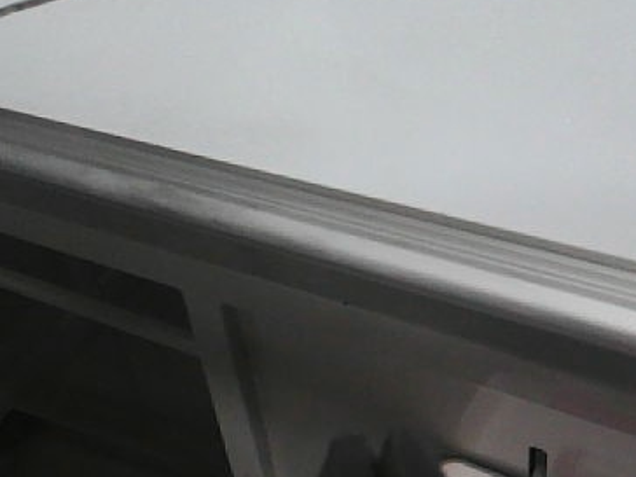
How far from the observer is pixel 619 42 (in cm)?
20.8

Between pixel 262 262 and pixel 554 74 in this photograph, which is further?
pixel 262 262

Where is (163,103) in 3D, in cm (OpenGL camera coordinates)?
(-4.8, 4.1, -27.1)

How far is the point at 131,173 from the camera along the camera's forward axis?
261 mm

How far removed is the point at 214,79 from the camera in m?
0.265

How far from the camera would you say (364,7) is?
24.3 cm

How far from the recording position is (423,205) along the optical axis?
0.743 feet

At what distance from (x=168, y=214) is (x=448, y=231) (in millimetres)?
84

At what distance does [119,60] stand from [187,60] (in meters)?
0.026

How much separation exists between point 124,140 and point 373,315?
0.319 ft

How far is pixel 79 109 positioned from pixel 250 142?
0.067m

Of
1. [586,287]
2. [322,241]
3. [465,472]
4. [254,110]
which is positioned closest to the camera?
[586,287]

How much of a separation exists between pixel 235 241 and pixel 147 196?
3.1 centimetres

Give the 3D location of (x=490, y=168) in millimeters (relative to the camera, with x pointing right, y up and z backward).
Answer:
(45, 18, -221)

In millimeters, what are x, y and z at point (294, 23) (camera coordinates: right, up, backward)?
(-7, 63, -254)

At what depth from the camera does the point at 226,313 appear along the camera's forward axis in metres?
0.335

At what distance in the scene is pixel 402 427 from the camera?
33.8 cm

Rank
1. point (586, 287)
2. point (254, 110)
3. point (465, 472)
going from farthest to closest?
point (465, 472), point (254, 110), point (586, 287)

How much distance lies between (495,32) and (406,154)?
39mm

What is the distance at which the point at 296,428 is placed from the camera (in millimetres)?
381

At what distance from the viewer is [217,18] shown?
26.7 cm

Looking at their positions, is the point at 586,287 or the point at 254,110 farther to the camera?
the point at 254,110

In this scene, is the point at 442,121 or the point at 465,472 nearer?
the point at 442,121
